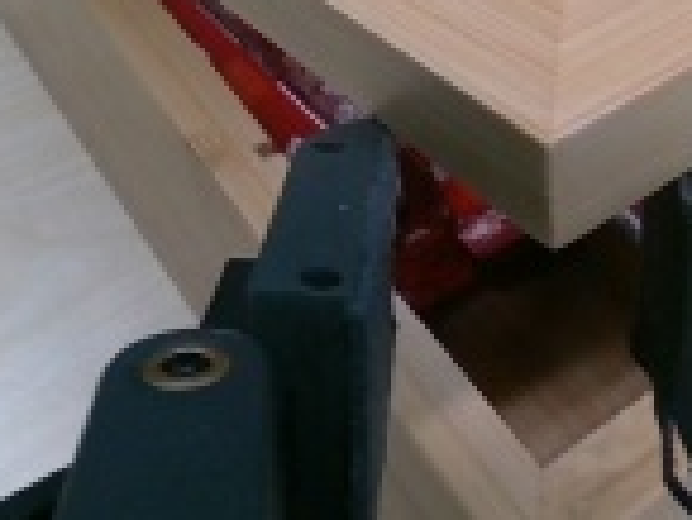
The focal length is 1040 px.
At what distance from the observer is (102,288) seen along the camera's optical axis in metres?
0.245

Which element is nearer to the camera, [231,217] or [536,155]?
[536,155]

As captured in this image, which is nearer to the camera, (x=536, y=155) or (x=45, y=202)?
(x=536, y=155)

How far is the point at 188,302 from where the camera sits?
0.238 metres

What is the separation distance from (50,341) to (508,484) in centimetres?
13.3

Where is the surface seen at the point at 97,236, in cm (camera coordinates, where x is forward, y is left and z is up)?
(25.4, 5.9, 0.6)

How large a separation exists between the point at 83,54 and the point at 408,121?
0.136 m

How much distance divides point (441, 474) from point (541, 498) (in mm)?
13

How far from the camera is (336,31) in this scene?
0.099 metres

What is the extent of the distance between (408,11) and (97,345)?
0.526 feet

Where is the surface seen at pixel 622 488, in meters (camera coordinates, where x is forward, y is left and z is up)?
(0.136, -0.036, -0.030)

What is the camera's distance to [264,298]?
7.7 centimetres

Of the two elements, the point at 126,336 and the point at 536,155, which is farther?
the point at 126,336

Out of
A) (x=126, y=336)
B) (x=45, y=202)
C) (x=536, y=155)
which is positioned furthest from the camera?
(x=45, y=202)

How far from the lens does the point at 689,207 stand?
8.6 cm

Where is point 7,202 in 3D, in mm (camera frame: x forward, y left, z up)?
(260, 82, 15)

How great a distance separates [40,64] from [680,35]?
21.5 cm

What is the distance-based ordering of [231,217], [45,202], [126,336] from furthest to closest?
1. [45,202]
2. [126,336]
3. [231,217]

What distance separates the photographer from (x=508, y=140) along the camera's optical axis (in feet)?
0.270

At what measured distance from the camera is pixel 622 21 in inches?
3.46

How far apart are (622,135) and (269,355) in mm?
33

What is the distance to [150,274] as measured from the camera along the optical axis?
0.247m

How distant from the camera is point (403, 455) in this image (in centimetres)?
14.8
